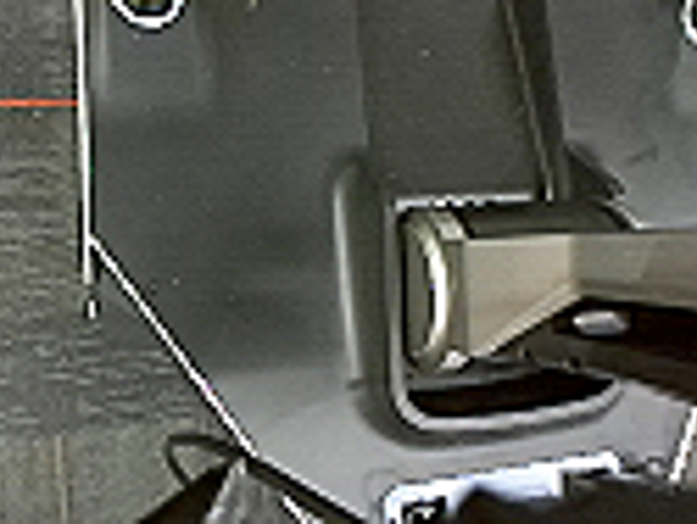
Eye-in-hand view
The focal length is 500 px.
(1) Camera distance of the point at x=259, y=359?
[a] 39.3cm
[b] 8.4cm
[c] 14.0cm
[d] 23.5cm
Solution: [a] 39.3cm
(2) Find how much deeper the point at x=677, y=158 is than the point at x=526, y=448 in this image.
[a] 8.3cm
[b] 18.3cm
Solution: [a] 8.3cm
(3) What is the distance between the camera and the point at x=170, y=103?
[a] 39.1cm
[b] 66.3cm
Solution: [a] 39.1cm
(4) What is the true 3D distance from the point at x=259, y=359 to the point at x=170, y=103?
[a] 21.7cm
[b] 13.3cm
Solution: [a] 21.7cm
